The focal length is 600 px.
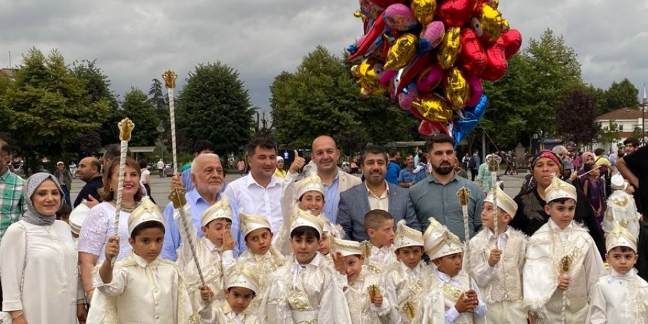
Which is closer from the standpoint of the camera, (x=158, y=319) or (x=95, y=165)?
(x=158, y=319)

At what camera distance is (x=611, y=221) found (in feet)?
27.1

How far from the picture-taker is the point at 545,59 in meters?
46.8

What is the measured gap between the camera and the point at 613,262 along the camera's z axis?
4291 millimetres

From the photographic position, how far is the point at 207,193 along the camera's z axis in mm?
5033

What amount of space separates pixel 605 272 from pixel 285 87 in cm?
5208

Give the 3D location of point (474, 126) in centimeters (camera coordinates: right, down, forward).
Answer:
(209, -49, 827)

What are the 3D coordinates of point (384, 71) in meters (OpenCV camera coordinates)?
(0.78, -1.17, 7.80)

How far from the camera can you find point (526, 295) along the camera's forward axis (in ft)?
14.7

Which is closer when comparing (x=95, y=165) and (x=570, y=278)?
(x=570, y=278)

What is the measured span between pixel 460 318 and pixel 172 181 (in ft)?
7.22

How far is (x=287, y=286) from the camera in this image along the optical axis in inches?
156

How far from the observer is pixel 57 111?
156 ft

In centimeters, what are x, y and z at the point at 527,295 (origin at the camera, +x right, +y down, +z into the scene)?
(155, 102, 448)

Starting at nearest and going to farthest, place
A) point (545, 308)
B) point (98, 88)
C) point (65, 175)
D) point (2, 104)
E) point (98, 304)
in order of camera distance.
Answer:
point (98, 304)
point (545, 308)
point (65, 175)
point (2, 104)
point (98, 88)

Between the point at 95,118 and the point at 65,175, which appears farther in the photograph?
the point at 95,118

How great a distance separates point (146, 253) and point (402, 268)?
1.82 metres

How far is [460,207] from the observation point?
5.09m

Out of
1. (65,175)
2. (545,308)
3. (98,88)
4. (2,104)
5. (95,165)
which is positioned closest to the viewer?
(545,308)

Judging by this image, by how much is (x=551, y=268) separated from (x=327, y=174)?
2087mm

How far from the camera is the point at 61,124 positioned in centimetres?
4761

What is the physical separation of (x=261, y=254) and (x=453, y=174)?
6.39 feet

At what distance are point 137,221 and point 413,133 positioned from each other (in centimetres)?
4657
